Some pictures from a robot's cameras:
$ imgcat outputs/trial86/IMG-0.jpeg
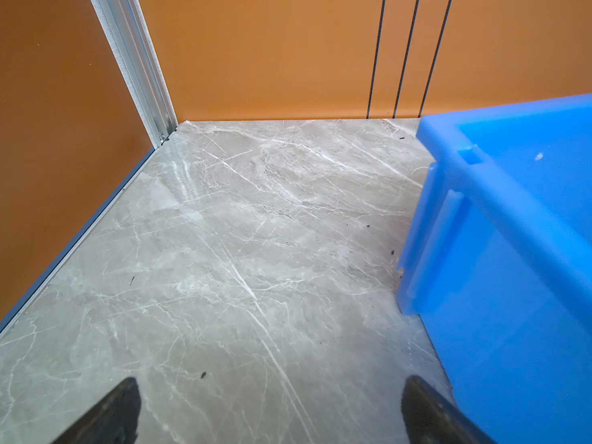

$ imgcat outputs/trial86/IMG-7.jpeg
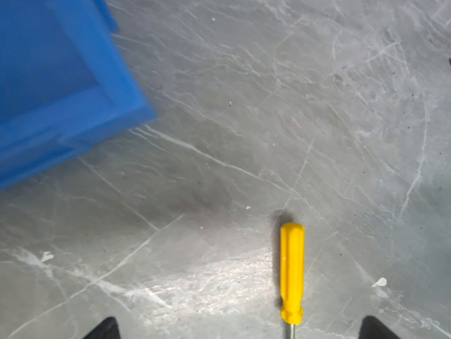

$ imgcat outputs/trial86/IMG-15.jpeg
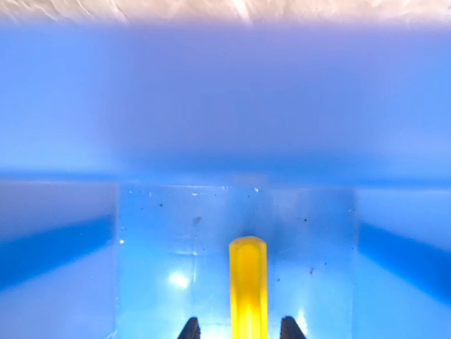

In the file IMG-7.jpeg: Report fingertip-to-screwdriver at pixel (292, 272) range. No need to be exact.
85 mm
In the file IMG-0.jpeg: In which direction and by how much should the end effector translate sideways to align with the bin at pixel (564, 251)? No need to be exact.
right by 83 mm
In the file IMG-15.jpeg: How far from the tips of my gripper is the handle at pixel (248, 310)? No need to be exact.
21 mm
